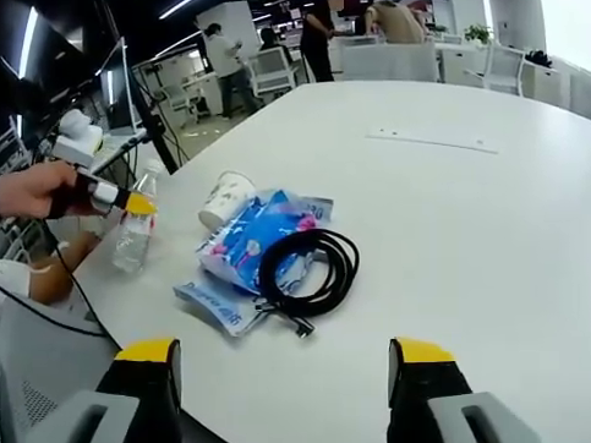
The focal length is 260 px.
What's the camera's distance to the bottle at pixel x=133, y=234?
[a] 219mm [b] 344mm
[b] 344mm
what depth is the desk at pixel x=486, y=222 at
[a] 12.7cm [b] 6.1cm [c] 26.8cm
[c] 26.8cm
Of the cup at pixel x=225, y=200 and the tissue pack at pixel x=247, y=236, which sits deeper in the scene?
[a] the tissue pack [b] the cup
[b] the cup
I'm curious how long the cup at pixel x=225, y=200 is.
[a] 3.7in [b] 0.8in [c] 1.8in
[a] 3.7in
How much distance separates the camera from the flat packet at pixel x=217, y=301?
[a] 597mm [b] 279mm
[b] 279mm
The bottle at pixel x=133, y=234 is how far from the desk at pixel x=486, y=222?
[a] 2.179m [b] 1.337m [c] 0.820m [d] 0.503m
[d] 0.503m
